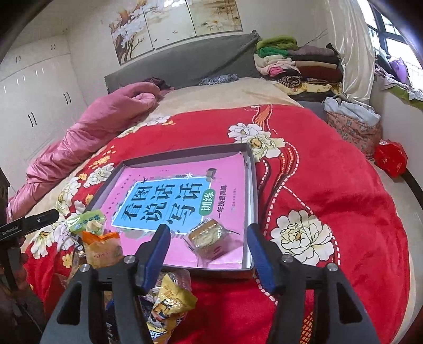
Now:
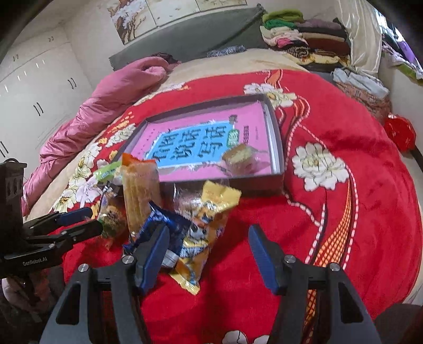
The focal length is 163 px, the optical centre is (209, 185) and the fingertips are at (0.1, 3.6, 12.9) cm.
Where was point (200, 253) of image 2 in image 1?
[161, 336]
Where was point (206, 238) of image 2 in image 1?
[165, 328]
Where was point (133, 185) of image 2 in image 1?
[96, 264]
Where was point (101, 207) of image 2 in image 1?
[73, 263]
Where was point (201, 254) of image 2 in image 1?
[162, 337]
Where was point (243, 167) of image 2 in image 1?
[211, 250]
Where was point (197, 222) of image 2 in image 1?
[155, 315]
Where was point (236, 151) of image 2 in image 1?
[204, 230]
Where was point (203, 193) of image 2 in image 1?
[162, 287]
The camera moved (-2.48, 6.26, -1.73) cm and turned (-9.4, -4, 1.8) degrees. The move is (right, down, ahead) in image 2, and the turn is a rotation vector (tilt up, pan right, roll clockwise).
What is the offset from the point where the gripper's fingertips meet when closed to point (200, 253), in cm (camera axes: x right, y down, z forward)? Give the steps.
Match in image 1: (161, 336)
Lens distortion: too large to triangulate
Depth by eye: about 13.8 cm
Right of the camera: about -0.8 cm
Down from the camera: about 6.2 cm
From the fingertips = (right, down, depth) - fingertips = (-0.8, 6.2, 13.8) - (0.1, 3.6, 12.9) = (-0.9, 2.6, 0.9) cm
Between the fingers? no
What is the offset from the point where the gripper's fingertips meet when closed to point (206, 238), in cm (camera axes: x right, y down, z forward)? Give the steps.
Match in image 1: (165, 328)
Lens distortion: too large to triangulate
Depth by eye: about 13.6 cm
Right of the camera: about -0.3 cm
Down from the camera: about 4.7 cm
From the fingertips = (right, down, depth) - fingertips = (-0.3, 4.7, 13.6) - (0.1, 3.6, 12.9) = (-0.4, 1.1, 0.7) cm
Between the fingers? maybe
